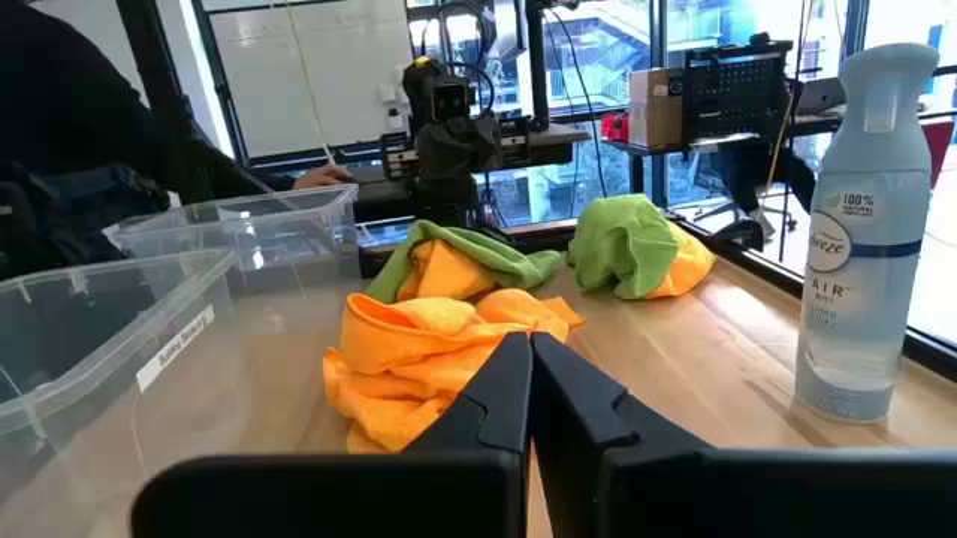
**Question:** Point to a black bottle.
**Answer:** No black bottle in view.

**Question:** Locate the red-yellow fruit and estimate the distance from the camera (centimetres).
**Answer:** Not in the image.

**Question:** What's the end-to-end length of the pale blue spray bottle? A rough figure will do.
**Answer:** ~24 cm.

